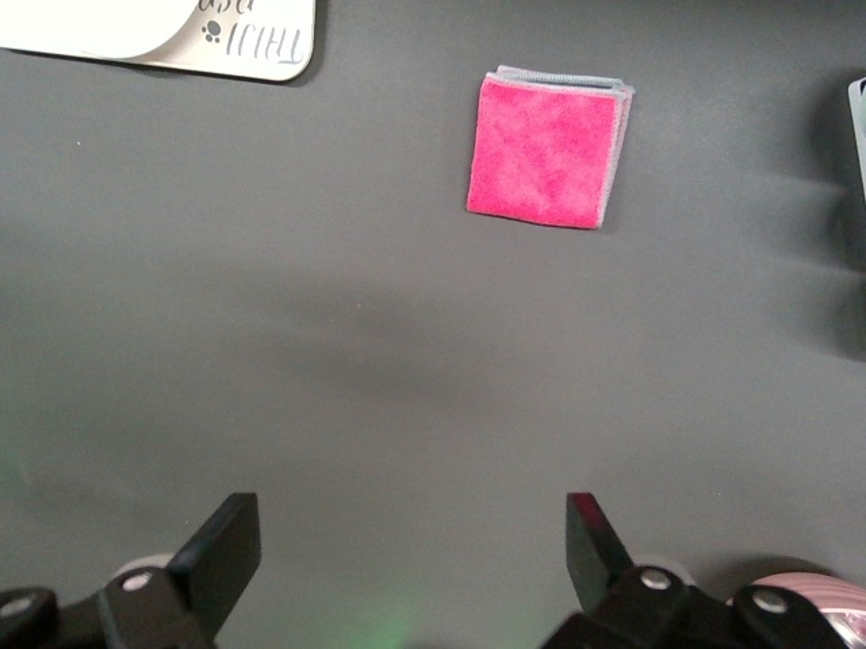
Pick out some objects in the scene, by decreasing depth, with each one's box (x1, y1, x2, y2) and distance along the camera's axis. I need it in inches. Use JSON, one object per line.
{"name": "white plastic object", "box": [112, 553, 173, 579], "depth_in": 27.0}
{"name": "white plate", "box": [69, 0, 196, 59], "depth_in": 20.4}
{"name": "white plastic object", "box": [0, 0, 315, 81], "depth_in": 19.2}
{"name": "pink folded cloth", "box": [467, 66, 633, 229], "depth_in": 17.5}

